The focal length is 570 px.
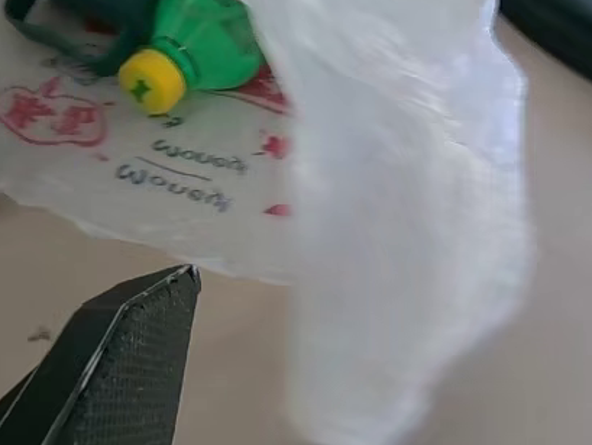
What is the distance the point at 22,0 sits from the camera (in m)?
0.32

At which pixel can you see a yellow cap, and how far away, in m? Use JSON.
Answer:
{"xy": [152, 81], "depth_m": 0.270}

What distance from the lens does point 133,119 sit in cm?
31.5

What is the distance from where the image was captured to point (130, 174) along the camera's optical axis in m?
0.29

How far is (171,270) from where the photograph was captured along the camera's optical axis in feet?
0.32

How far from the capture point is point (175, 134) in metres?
0.31

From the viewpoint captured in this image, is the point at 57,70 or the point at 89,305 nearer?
the point at 89,305

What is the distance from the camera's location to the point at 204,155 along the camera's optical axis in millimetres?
305

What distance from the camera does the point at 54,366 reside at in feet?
0.22

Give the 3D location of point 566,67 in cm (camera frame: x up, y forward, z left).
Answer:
(11.6, 41.3, -20.2)

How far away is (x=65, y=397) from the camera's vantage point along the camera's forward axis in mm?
63

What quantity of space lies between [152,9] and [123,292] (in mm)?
235

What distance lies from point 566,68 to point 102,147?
33.0cm

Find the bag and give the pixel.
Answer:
(395, 254)

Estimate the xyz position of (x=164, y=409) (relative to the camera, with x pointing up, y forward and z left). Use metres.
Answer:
(-0.028, 0.085, 0.020)

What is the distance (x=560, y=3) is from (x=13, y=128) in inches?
14.57
